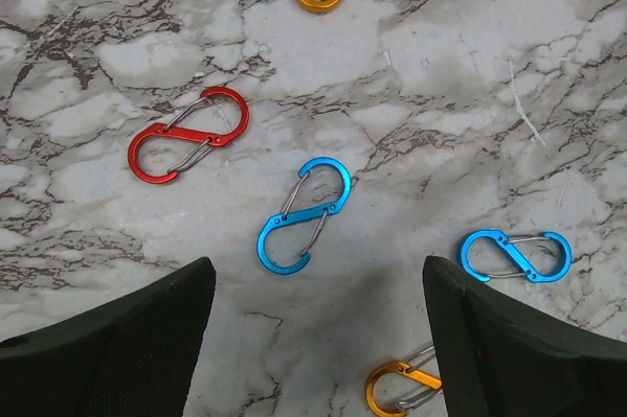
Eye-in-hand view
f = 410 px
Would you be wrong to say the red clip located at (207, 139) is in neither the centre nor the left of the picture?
yes
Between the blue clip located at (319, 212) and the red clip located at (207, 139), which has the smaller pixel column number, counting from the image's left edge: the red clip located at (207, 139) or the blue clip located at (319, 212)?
the red clip
